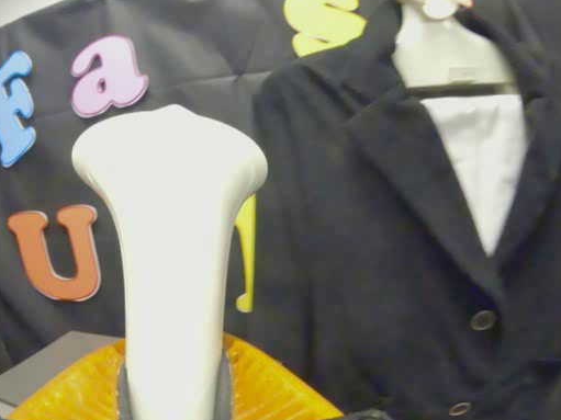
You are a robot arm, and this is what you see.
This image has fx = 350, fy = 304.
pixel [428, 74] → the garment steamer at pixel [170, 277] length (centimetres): 32.0
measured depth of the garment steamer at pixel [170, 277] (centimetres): 10.8
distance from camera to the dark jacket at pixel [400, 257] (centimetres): 28.3
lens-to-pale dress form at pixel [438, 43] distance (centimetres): 30.5
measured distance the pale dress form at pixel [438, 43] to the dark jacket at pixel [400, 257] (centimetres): 24.9
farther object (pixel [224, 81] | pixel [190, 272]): pixel [224, 81]
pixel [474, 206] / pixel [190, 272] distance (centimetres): 26.0
